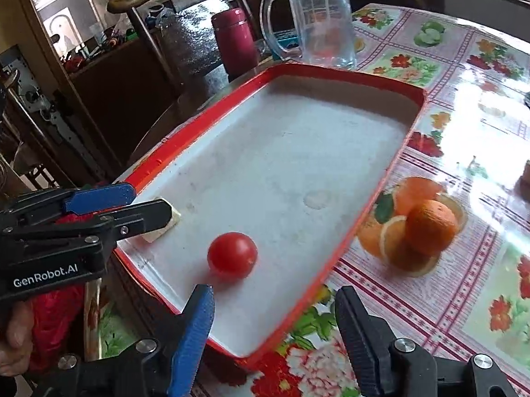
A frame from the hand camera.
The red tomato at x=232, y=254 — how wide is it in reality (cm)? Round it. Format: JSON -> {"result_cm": 3}
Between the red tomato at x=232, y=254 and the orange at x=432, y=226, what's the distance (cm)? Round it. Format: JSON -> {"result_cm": 13}
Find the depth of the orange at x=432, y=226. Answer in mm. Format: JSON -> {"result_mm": 154}
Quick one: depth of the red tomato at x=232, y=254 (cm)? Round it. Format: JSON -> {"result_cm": 18}
